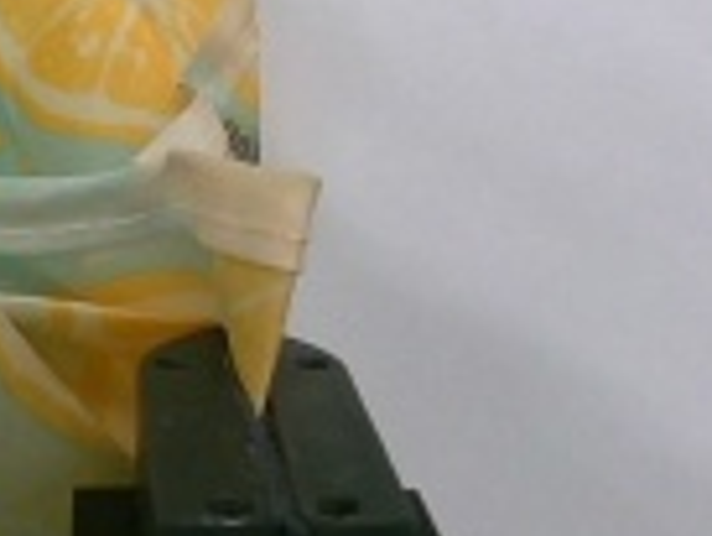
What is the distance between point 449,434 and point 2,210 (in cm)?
7.0

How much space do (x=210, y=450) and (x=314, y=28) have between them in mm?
106

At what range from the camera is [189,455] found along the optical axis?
0.09 meters

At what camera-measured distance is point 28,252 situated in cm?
11.3

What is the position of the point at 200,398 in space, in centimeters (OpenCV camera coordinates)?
(-1.3, 1.1, 9.4)

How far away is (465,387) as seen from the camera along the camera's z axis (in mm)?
159

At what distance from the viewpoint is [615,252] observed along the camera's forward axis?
178mm

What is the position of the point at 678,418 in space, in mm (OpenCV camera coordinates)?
(44, 21, 168)

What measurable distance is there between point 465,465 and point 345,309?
0.03 metres

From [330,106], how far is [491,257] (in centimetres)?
3.3

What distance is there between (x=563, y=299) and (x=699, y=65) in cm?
5.3

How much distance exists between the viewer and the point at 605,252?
6.97 inches

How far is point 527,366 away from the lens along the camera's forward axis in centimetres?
16.4

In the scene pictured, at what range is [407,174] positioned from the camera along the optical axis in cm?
17.2

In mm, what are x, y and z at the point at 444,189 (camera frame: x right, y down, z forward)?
(12, -11, 173)

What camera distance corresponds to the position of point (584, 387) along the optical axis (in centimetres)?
16.5

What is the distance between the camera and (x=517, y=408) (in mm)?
160
